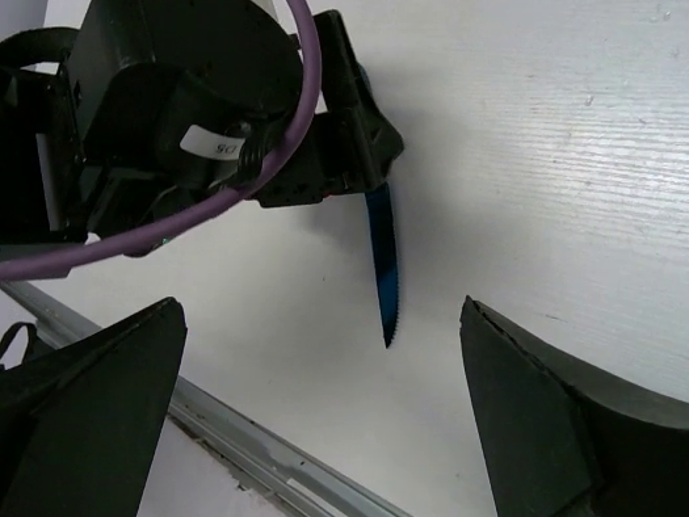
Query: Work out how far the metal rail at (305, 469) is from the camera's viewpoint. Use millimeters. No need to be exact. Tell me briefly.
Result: It's roughly 405 millimetres from the lens.
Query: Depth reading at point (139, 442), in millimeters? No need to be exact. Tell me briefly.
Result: 116 millimetres from the camera.
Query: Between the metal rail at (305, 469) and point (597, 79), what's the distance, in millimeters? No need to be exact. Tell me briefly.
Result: Straight line: 341 millimetres.
